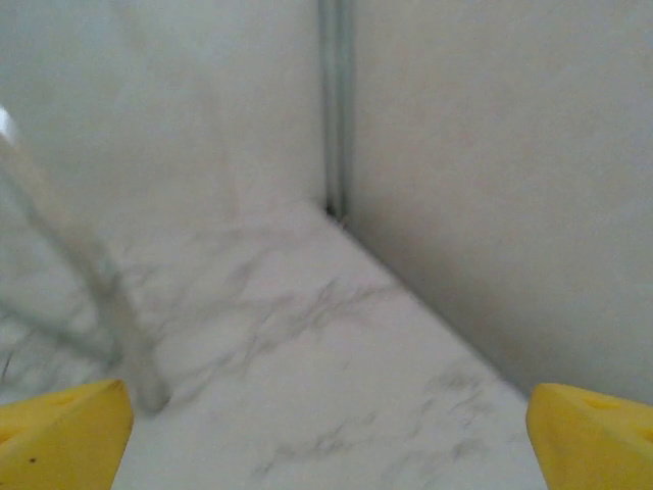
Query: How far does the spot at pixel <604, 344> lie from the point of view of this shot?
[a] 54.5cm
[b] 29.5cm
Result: b
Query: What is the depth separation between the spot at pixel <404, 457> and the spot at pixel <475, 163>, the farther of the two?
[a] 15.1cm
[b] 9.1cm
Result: b
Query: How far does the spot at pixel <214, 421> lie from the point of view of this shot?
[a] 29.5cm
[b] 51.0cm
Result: a
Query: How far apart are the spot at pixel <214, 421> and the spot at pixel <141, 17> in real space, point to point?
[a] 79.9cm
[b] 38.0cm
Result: b
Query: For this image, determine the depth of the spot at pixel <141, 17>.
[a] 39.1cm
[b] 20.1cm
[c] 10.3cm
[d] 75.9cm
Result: a
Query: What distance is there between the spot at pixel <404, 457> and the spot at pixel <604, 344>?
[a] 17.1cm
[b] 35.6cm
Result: a
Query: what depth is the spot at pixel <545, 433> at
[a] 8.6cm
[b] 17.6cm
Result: a
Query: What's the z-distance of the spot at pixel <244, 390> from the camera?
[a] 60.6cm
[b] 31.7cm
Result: b
